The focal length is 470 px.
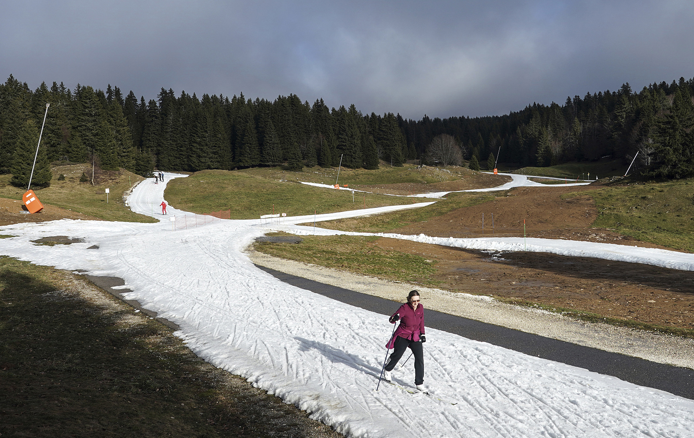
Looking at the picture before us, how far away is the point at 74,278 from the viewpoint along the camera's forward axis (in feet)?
60.2

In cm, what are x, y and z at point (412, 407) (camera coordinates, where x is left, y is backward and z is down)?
(-110, -806, 315)

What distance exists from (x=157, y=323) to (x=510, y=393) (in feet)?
30.1

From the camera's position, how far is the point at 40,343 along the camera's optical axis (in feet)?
34.4

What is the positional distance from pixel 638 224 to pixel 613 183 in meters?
24.9

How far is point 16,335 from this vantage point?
432 inches

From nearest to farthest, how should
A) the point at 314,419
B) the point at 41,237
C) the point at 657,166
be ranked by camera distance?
the point at 314,419
the point at 41,237
the point at 657,166

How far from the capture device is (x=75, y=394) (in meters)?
7.80

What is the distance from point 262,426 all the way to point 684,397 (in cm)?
721

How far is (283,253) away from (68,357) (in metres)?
17.3

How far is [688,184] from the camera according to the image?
4567 cm

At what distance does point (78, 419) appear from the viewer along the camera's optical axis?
6805 mm

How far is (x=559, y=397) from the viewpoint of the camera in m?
8.25

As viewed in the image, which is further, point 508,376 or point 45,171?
point 45,171

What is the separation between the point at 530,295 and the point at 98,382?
1477cm

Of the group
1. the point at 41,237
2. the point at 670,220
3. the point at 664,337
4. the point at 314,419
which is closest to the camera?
the point at 314,419

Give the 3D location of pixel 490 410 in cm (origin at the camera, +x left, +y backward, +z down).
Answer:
(-234, -783, 312)

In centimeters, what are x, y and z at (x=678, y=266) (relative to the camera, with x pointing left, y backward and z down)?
(-1661, -2340, 238)

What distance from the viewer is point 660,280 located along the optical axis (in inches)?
808

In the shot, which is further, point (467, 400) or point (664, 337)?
point (664, 337)

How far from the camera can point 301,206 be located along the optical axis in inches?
2275

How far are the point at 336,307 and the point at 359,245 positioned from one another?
16.7 m

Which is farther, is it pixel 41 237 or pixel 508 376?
pixel 41 237
